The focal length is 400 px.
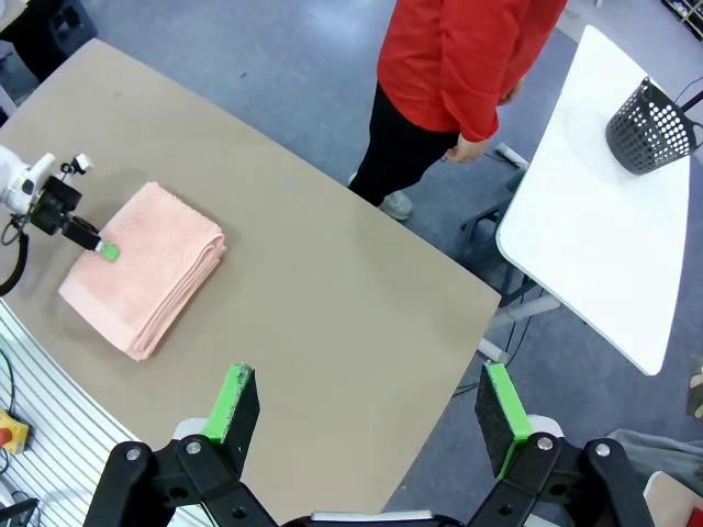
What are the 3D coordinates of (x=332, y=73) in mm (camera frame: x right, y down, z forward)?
(-110, -1048, 1927)

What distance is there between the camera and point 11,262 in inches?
23.44

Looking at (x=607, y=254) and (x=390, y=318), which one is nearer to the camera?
(x=390, y=318)

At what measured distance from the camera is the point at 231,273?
679mm

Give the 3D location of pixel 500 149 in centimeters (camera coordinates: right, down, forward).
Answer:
(79.1, -64.9, 196.9)

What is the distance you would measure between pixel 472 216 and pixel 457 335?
1.24m

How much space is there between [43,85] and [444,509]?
6.645ft

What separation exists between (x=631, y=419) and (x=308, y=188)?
2.05m

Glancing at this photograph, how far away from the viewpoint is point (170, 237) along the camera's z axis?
614mm

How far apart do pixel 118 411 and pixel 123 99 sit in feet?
2.16

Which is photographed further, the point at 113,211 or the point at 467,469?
the point at 467,469

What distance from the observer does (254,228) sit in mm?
708

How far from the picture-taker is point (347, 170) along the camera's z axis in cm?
178.0

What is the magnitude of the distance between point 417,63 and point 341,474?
0.76 m

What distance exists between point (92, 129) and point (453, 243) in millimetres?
1503

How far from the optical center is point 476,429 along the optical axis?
61.29 inches

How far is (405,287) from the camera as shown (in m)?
0.73

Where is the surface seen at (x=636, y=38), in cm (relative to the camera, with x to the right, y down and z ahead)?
(216.3, -177.0, 208.4)

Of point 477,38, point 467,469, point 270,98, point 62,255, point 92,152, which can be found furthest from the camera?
point 270,98

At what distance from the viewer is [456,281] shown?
0.75 meters

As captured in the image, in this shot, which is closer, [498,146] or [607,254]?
[607,254]

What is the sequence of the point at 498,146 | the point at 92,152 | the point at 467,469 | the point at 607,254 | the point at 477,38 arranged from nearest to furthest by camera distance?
the point at 477,38 → the point at 92,152 → the point at 607,254 → the point at 467,469 → the point at 498,146

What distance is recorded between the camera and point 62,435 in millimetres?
654
